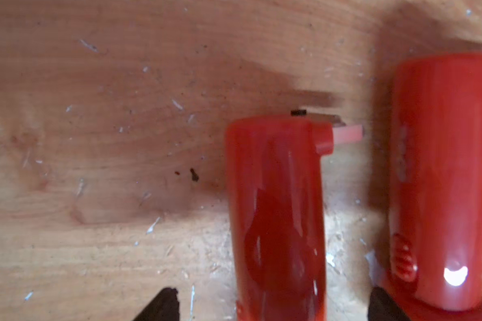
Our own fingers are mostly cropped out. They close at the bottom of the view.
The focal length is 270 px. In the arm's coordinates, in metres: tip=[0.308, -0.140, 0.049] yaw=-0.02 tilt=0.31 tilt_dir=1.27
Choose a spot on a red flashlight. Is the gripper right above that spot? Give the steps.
Red flashlight: pixel (272, 206)
Spot straight below the gripper: (271, 300)
Gap right in the image ≈ 0.000 m
Gap up in the image ≈ 0.033 m
Image right, in the arm's axes = (cos(yaw), sin(yaw)) = (cos(-0.02), sin(-0.02)) = (1.000, -0.020)
Image up, in the arm's axes = (-sin(yaw), cos(yaw)) = (0.020, 1.000)
Move = gap right × image right + gap up × image up = 0.000 × (1.000, -0.020) + 0.033 × (0.020, 1.000) = (0.001, 0.033) m
Goal = tip + move = (0.308, -0.140) + (0.001, 0.033) = (0.309, -0.107) m
Length of the move = √(0.001² + 0.033²) = 0.033 m
Lined up (within 0.02 m)? 0.033 ≥ 0.02, so no
